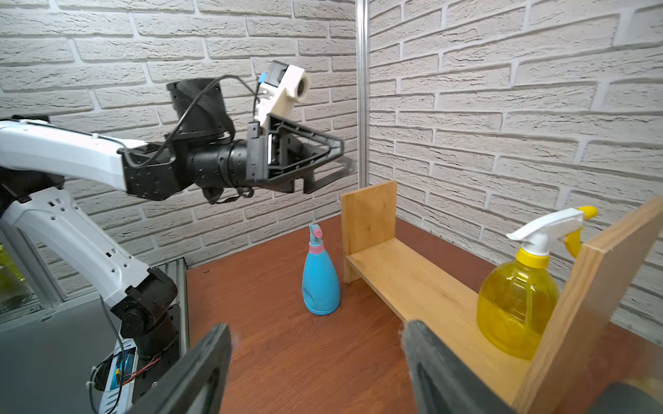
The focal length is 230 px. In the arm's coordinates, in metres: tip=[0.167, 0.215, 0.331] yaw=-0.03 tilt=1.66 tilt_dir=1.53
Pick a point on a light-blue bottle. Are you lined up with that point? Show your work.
Light-blue bottle: at (321, 291)
Going straight down, the gripper lands: below the picture
Offset right in the picture ≈ -0.020 m
Offset up in the picture ≈ 0.318 m
Picture right, in the arm's axes = (cos(yaw), sin(yaw)) = (cos(-0.03), sin(-0.03)) = (1.000, -0.030)
Picture up, in the arm's axes = (-sin(yaw), cos(yaw)) = (0.030, 1.000)
Move = offset right * picture right + offset up * picture up = -0.020 * (1.000, -0.030) + 0.318 * (0.030, 1.000) = (-0.010, 0.319) m
Goal = tip + move = (0.167, 0.215) + (-0.010, 0.319) = (0.157, 0.534) m
Length of the move = sqrt((-0.010)^2 + 0.319^2) = 0.319 m
Lined up (within 0.02 m)? 0.319 >= 0.02, so no
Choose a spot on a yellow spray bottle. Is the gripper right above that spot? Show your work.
Yellow spray bottle: at (519, 294)
Going straight down, the gripper lands: below the picture
Offset right in the picture ≈ 0.251 m
Offset up in the picture ≈ 0.176 m
Picture right, in the arm's axes = (cos(yaw), sin(yaw)) = (cos(-0.03), sin(-0.03)) = (1.000, -0.030)
Picture up, in the arm's axes = (-sin(yaw), cos(yaw)) = (0.030, 1.000)
Move = offset right * picture right + offset up * picture up = 0.251 * (1.000, -0.030) + 0.176 * (0.030, 1.000) = (0.256, 0.168) m
Goal = tip + move = (0.167, 0.215) + (0.256, 0.168) = (0.423, 0.383) m
Length of the move = sqrt(0.256^2 + 0.168^2) = 0.306 m
Lined up (within 0.02 m)? 0.306 >= 0.02, so no
